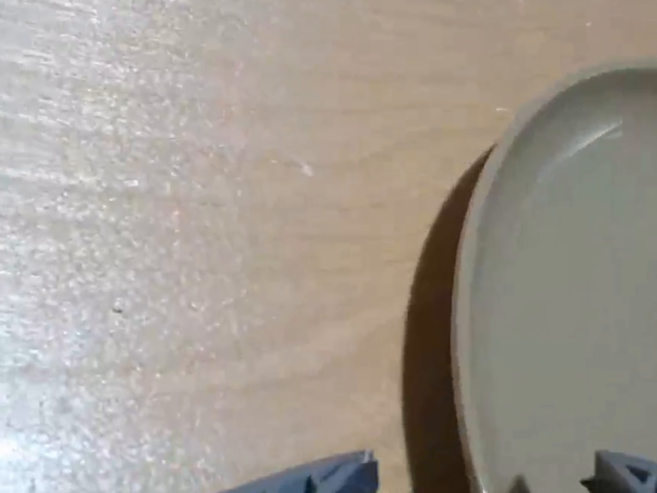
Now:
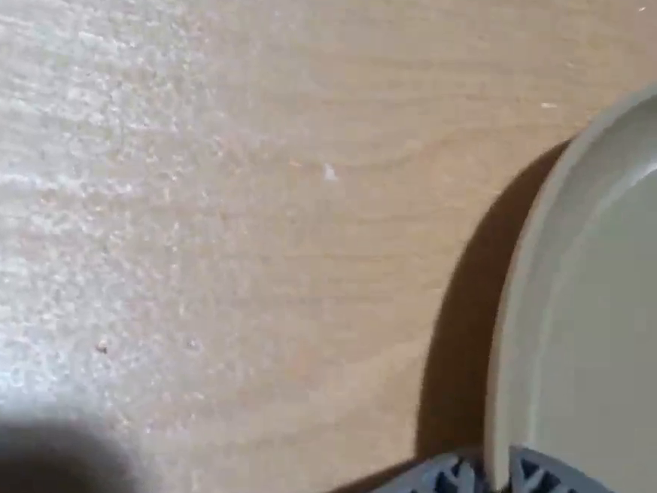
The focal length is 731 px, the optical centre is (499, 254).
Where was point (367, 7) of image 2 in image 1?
[335, 33]
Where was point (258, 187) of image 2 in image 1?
[245, 181]
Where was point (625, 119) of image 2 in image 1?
[561, 110]
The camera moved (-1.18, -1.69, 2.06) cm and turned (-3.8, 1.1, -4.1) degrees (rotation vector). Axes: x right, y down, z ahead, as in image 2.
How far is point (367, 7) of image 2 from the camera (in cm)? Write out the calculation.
Same point in image 1: (335, 33)
Lens distortion: small
With the camera's turn undone = (335, 33) rotated by (3.8, -1.1, 4.1) degrees = (335, -34)
Shift in y = -34 - 7 = -41 px
Pixels from centre = -34 - 254 = -288 px
Depth = (focal length * move down - pixels from centre * move ahead) / shift = (731 * (-1.69) - (-288) * 2.06) / (-41) = (-1235.39 - (-593.28)) / (-41) = -642.11 / (-41) = 15.7 cm
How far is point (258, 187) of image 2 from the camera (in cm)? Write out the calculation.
Same point in image 1: (245, 181)
Lens distortion: small
With the camera's turn undone = (245, 181) rotated by (3.8, -1.1, 4.1) degrees = (234, 112)
Shift in y = 112 - 187 = -75 px
Pixels from centre = 112 - 254 = -142 px
Depth = (focal length * move down - pixels from centre * move ahead) / shift = (731 * (-1.69) - (-142) * 2.06) / (-75) = (-1235.39 - (-292.52)) / (-75) = -942.87 / (-75) = 12.6 cm
